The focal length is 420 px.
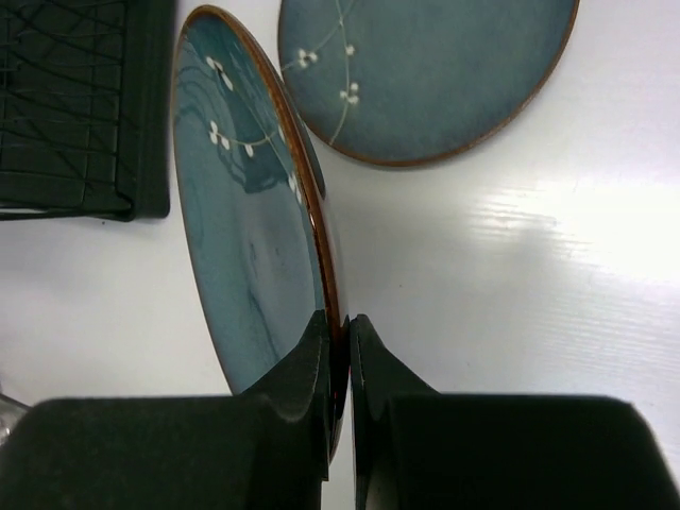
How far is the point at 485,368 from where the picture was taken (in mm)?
302

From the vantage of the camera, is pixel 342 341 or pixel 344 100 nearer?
pixel 342 341

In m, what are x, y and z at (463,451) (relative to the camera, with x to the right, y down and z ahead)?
(0.009, 0.015, 0.033)

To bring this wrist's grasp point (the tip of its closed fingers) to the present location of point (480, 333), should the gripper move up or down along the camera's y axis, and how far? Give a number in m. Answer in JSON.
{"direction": "down", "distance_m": 0.031}

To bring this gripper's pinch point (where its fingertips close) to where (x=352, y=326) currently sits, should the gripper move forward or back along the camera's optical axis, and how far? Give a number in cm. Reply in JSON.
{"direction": "back", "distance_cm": 2.2}

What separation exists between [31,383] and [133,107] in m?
0.393

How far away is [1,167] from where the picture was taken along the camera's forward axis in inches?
19.69

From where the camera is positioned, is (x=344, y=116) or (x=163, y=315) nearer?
(x=344, y=116)

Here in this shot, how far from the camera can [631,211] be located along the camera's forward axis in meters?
0.260

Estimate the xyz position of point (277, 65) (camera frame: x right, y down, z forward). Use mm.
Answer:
(-60, -168, 357)

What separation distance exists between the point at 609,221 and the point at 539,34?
0.416 feet

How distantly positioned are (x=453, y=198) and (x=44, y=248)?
48.7 centimetres

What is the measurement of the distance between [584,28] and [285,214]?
23.8 cm

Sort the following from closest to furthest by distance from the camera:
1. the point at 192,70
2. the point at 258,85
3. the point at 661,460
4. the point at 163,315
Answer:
the point at 661,460 → the point at 258,85 → the point at 192,70 → the point at 163,315

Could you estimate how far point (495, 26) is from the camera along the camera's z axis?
10.93 inches

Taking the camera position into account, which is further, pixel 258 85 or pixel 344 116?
pixel 344 116

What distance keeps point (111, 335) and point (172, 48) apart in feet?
1.008

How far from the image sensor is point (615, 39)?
25.8 centimetres

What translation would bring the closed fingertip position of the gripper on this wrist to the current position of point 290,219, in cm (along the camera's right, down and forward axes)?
(-2.1, -3.8, 2.4)

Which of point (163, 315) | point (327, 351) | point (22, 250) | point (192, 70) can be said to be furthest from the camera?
point (22, 250)

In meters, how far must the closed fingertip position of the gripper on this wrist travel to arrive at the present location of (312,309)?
0.031

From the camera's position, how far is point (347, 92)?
32.2cm

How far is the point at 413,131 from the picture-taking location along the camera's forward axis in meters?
0.299

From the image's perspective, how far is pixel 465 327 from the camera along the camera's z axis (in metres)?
0.305

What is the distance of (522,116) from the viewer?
0.282 metres

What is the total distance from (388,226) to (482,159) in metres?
0.084

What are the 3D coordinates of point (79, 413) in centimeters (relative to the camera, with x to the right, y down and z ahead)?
(-2.1, 1.2, 3.3)
